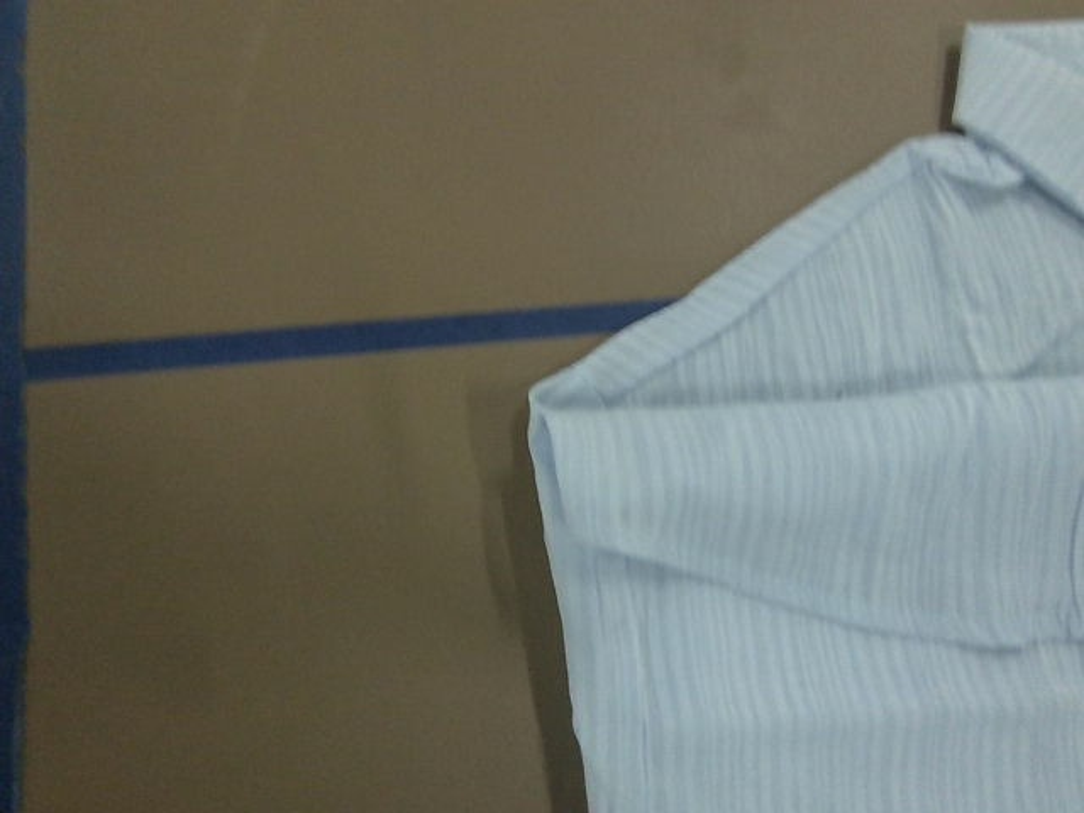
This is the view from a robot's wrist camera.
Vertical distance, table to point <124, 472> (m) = 0.00
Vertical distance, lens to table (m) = 0.23
